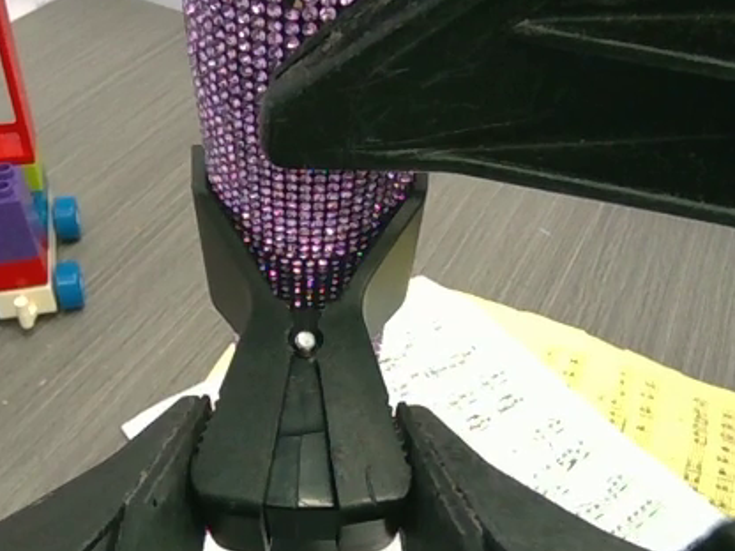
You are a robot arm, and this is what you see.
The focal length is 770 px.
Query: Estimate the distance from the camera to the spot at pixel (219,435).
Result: 120 mm
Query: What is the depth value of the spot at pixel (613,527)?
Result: 359 mm
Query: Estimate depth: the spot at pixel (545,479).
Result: 375 mm
